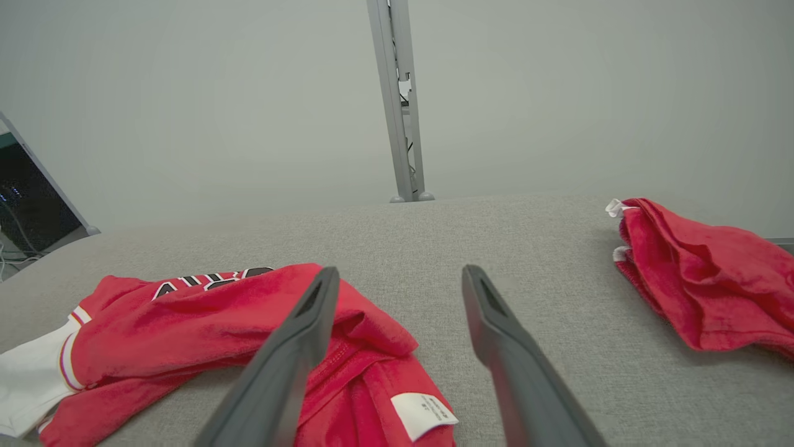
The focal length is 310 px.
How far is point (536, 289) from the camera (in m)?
0.266
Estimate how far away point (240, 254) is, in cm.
37.9
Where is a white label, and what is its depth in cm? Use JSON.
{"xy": [423, 414], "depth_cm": 16.4}
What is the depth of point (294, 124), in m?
0.678
